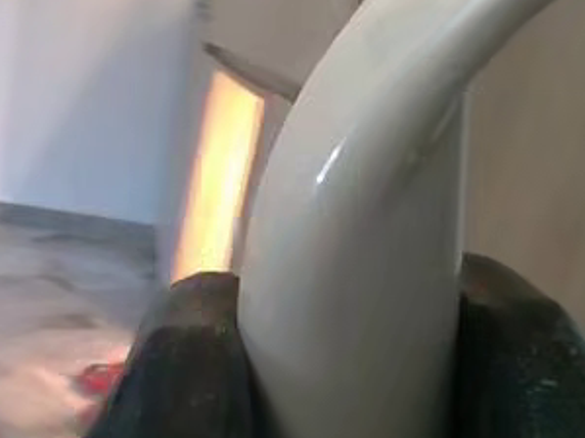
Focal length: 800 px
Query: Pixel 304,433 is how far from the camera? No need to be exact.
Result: 7 centimetres
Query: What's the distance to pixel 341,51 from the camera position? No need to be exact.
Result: 7 centimetres
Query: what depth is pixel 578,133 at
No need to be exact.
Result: 91 centimetres
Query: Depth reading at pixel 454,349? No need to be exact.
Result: 7 centimetres
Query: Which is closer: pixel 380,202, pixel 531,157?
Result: Pixel 380,202
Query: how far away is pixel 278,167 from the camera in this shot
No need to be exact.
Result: 7 centimetres
